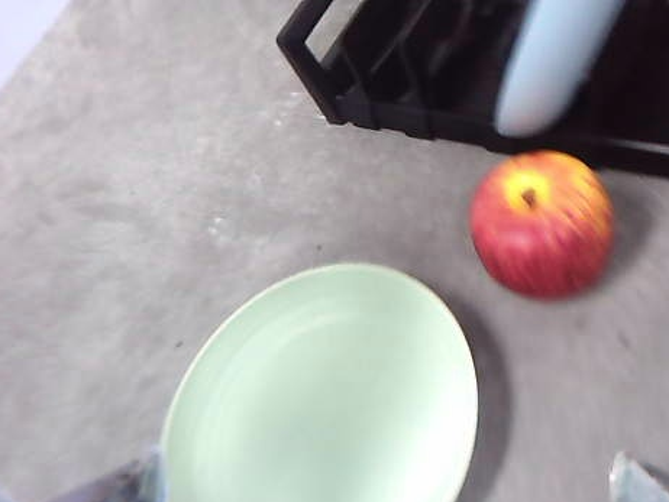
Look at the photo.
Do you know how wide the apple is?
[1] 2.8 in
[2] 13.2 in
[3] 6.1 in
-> 1
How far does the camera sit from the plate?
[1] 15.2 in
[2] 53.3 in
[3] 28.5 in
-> 1
